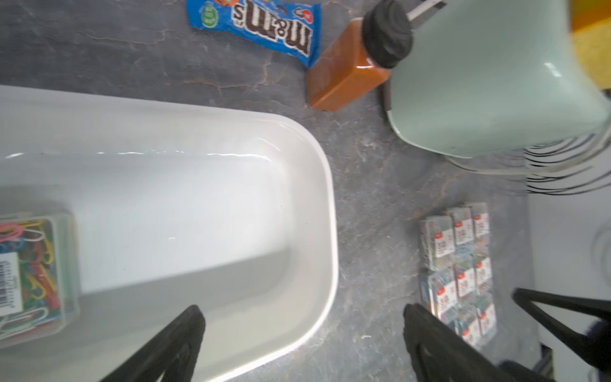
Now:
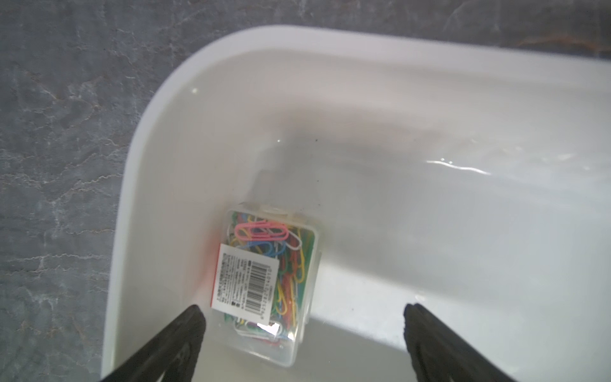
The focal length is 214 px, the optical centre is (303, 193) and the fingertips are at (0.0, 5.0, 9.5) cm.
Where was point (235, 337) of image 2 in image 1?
out of view
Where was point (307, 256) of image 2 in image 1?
[52, 241]
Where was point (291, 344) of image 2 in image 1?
[61, 316]
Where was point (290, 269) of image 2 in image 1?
[35, 257]
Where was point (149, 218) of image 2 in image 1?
out of view
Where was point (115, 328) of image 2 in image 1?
out of view
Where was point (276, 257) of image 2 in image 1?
[14, 251]
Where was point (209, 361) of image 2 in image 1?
out of view
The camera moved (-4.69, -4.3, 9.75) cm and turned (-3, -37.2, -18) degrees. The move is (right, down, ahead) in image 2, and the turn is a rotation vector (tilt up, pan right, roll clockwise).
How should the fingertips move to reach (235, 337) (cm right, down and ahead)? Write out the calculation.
In image 1: out of view, so can't triangulate
Depth ≈ 11.2 cm
Right of the camera ≈ -3.5 cm
Down from the camera ≈ 7.1 cm
From the fingertips = (right, down, depth) − fingertips = (-3.5, 7.1, 11.2) − (0.0, 5.0, 9.5) = (-3.5, 2.1, 1.7) cm
Between the fingers? no
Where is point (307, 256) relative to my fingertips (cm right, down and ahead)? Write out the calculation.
In image 1: (52, 241)
Lens distortion: small
Corrected for the turn = (52, 241) rotated by (3, 37.2, 18) degrees = (255, 180)
Parallax in y = 180 − 256 = -76 px
Pixels from centre = 180 − 193 = -13 px
Depth = (focal length × move down − pixels from centre × move ahead) / parallax = (214 × (-4.3) − (-13) × 9.75) / (-76) = (-920.2 − (-126.75)) / (-76) = -793.45 / (-76) = 10.4 cm
Right of the camera ≈ 0.2 cm
Down from the camera ≈ 2.9 cm
From the fingertips = (right, down, depth) − fingertips = (0.2, 2.9, 10.4) − (0.0, 5.0, 9.5) = (0.2, -2.1, 0.9) cm
Between the fingers? no
